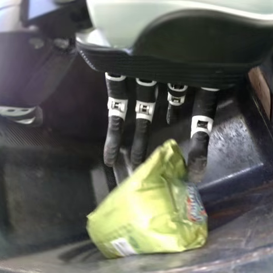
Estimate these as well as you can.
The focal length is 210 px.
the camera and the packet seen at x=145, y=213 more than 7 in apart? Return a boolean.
false
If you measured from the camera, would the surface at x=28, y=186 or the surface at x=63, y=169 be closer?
the surface at x=28, y=186
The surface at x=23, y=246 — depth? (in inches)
9.1 in
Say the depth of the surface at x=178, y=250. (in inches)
3.4 in
